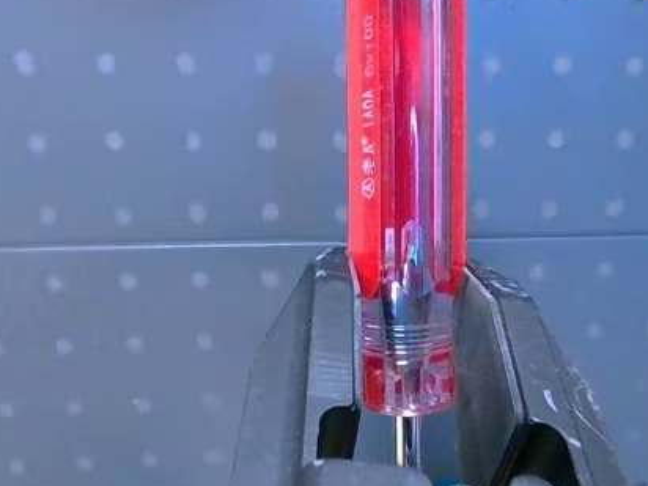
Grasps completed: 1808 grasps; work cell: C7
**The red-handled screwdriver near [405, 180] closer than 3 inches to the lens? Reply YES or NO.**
NO

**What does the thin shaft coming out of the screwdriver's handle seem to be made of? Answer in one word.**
Metal

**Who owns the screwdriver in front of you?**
I can't tell from a photo.

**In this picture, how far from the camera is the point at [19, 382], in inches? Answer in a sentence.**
That's 9.4 inches.

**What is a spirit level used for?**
A spirit level is used to check whether a surface is perfectly horizontal or vertical.

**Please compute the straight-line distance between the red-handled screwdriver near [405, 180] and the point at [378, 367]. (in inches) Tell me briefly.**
~1.5 inches

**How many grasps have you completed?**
I have completed 1808 grasps.

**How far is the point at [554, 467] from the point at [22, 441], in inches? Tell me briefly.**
roughly 8.9 inches

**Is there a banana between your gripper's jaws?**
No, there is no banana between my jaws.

